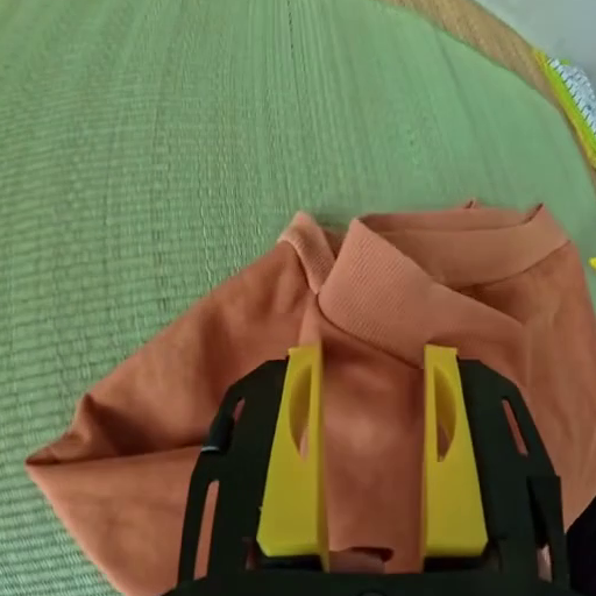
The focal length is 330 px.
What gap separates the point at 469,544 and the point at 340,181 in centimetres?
26.2

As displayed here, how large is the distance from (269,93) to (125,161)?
13.2 cm

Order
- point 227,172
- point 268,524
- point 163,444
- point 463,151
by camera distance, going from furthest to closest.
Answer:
point 463,151
point 227,172
point 163,444
point 268,524

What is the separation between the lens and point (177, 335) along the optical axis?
18.0 cm

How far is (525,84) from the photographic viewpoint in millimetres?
522

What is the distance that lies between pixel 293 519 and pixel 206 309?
14.4 cm

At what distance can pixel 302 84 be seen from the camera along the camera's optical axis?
10.91 inches

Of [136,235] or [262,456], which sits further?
[136,235]

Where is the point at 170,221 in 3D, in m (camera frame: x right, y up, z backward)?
(-0.084, 0.051, -0.210)

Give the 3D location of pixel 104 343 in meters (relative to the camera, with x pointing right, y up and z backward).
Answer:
(-0.115, -0.022, -0.178)

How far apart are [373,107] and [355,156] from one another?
0.250ft

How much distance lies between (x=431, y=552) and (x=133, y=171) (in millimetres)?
253

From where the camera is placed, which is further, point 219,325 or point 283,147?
point 283,147

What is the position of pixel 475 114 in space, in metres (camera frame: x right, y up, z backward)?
(0.227, 0.269, -0.381)

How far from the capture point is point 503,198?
35.4 cm

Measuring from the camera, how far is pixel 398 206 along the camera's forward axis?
280 millimetres

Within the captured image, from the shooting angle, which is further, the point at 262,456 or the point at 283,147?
the point at 283,147

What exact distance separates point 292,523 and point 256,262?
0.542 ft

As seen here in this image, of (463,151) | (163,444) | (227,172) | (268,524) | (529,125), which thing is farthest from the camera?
(529,125)

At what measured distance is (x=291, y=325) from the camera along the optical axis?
20.1 centimetres

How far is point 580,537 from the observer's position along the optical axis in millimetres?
258

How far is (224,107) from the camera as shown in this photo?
244 millimetres

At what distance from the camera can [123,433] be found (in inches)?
6.23
